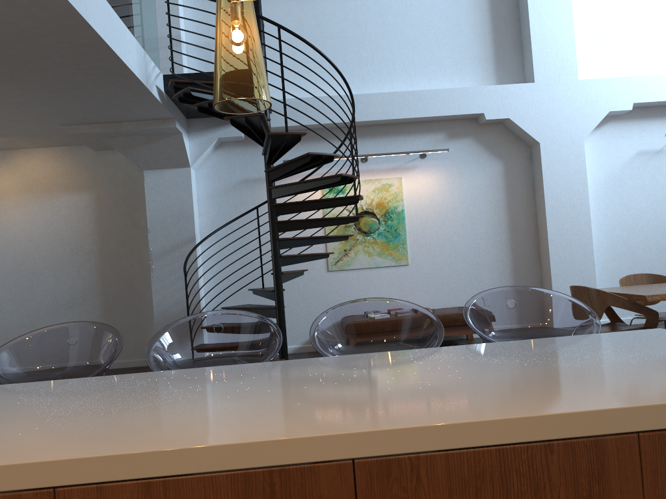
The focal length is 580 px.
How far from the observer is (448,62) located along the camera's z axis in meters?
7.93

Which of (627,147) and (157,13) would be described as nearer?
(157,13)

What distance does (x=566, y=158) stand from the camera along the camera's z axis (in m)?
7.66

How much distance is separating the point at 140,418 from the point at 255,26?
996 millimetres

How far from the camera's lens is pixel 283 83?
5.38 metres

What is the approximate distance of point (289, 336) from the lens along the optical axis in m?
7.74

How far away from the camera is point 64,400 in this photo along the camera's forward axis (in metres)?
1.60

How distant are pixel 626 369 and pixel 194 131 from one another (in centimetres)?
676

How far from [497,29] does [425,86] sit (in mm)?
1295

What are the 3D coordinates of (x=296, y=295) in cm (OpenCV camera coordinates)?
(-49, 63, 776)

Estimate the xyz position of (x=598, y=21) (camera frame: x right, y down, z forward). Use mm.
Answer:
(3703, -3186, 8038)

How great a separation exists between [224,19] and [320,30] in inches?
270

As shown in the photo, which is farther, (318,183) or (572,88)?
(572,88)

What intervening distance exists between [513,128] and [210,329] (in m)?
6.44

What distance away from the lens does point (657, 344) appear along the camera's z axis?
1.76 meters

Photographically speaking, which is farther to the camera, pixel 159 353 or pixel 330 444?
pixel 159 353

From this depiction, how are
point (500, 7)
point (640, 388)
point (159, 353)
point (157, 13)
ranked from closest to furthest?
1. point (640, 388)
2. point (159, 353)
3. point (157, 13)
4. point (500, 7)

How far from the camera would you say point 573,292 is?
4.84 metres

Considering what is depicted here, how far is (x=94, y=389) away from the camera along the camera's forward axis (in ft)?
5.68

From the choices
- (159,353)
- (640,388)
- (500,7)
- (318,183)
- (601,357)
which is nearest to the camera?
(640,388)

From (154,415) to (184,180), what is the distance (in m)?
6.38

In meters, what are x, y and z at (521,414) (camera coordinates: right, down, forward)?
(0.37, 0.32, 1.13)

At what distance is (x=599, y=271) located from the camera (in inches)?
313
